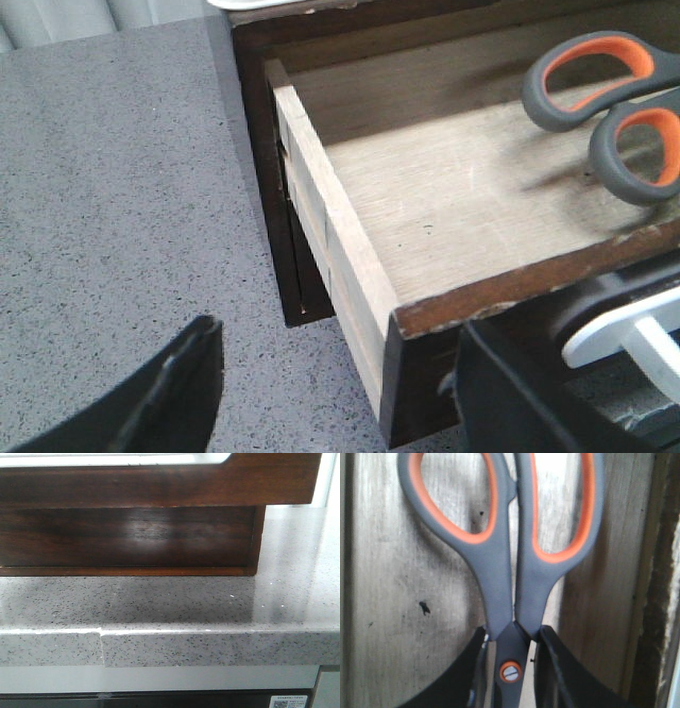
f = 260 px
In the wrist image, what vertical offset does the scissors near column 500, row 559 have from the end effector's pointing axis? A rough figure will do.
up 40 mm
